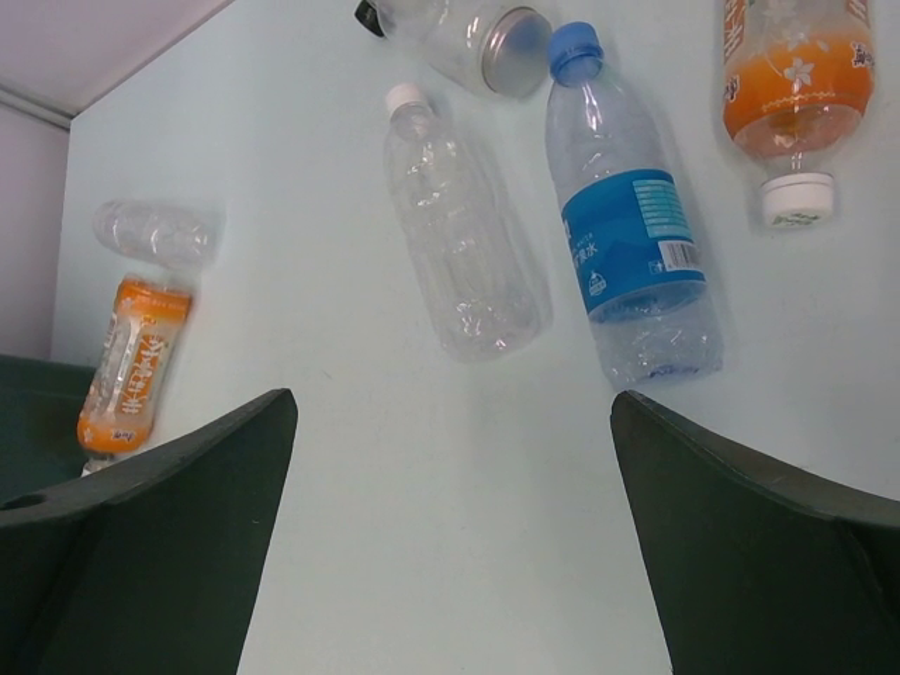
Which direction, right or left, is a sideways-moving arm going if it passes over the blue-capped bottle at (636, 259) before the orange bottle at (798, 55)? right
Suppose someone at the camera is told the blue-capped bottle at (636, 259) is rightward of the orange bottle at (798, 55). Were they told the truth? no
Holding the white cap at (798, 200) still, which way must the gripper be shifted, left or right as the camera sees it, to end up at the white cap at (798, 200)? right
